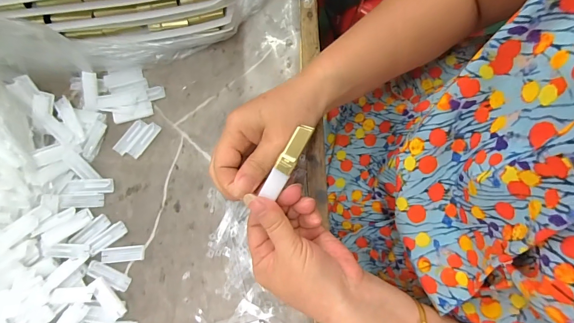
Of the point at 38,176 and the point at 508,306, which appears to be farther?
the point at 38,176

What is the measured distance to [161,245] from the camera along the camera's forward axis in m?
0.33

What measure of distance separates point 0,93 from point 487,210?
42.8 cm

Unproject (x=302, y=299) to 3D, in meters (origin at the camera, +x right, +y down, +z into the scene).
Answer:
(0.011, 0.099, 0.240)

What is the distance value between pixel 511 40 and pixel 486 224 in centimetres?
11.8

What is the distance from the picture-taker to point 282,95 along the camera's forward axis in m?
0.27

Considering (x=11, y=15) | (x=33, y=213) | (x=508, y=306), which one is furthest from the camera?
(x=33, y=213)

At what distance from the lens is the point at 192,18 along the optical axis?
0.35 m

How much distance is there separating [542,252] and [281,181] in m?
0.17

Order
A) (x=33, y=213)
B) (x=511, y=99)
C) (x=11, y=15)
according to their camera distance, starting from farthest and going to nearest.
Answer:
(x=33, y=213) > (x=11, y=15) > (x=511, y=99)

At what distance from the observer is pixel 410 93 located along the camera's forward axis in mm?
384

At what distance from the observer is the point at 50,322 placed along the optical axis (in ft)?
0.98

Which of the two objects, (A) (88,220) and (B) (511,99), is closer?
(B) (511,99)

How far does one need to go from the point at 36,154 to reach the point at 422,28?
387mm

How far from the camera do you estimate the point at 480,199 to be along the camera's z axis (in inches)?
8.57

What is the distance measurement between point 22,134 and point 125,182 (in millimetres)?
103

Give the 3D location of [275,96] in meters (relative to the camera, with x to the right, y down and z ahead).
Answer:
(-0.009, -0.053, 0.270)

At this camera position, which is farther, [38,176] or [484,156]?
[38,176]

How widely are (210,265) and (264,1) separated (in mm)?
296

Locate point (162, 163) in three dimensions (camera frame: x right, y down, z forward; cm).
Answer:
(-13.0, 0.2, 35.1)

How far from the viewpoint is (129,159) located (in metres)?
0.35

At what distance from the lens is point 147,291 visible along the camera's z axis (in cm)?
32.6

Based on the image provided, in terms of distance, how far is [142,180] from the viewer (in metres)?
0.35
